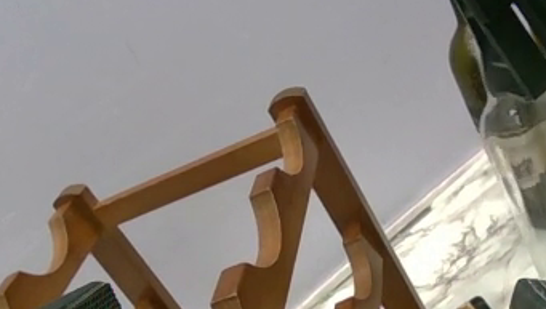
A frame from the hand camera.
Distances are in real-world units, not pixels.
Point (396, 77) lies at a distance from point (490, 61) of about 14.7 inches.
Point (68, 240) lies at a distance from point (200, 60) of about 9.1 inches.
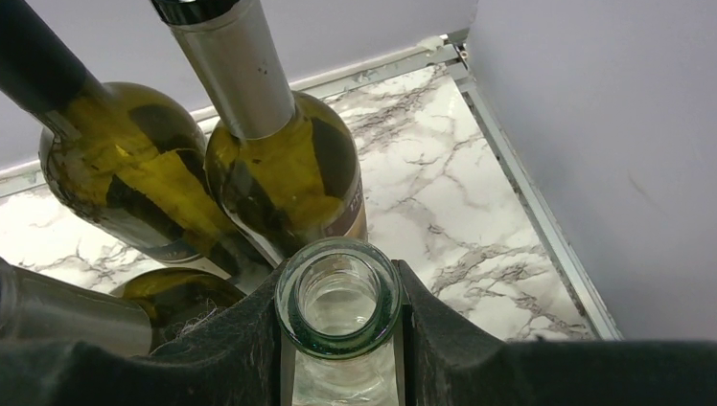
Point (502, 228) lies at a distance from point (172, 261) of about 10.8 inches.
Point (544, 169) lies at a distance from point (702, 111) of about 6.7 inches.
